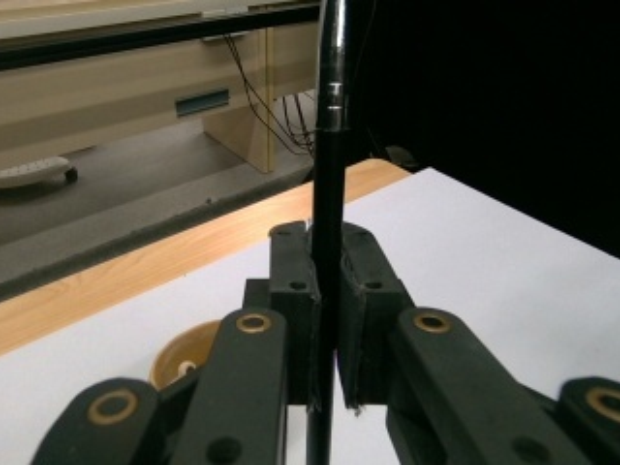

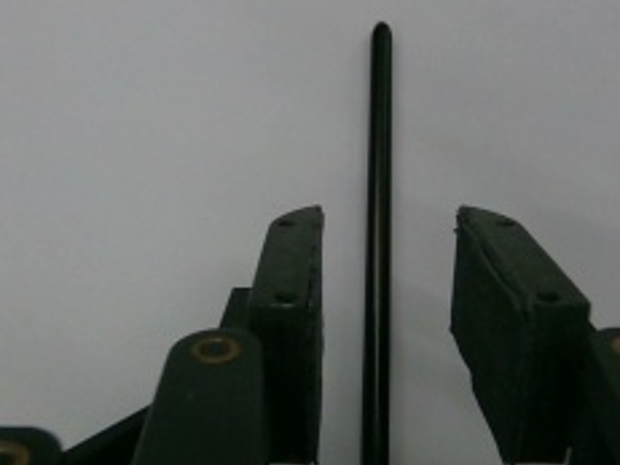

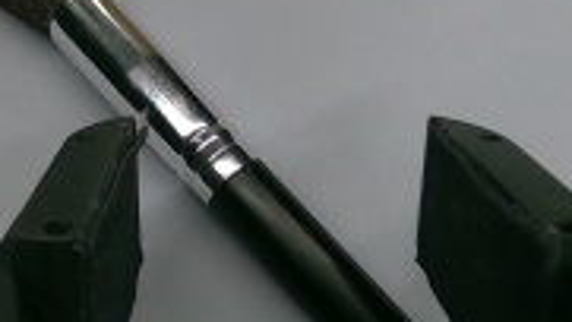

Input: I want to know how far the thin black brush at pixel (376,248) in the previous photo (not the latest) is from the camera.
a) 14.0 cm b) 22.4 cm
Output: a) 14.0 cm
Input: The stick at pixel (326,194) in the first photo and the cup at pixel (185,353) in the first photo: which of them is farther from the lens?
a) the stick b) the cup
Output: b) the cup
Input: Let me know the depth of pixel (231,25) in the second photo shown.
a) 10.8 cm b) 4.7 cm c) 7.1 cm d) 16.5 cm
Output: d) 16.5 cm
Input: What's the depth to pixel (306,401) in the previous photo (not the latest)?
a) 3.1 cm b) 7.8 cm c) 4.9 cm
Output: b) 7.8 cm
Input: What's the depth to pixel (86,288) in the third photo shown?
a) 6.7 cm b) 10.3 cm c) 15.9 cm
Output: a) 6.7 cm
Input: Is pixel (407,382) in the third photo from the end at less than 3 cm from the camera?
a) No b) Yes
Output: a) No
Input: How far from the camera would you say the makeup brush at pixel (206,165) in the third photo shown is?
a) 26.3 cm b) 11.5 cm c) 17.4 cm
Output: b) 11.5 cm
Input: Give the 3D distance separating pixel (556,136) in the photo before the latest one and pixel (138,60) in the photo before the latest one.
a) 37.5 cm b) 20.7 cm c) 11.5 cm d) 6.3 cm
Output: c) 11.5 cm
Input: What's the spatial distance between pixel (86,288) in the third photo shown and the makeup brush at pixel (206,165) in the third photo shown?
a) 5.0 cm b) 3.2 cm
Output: a) 5.0 cm
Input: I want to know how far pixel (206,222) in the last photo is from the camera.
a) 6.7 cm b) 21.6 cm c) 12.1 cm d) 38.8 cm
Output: c) 12.1 cm
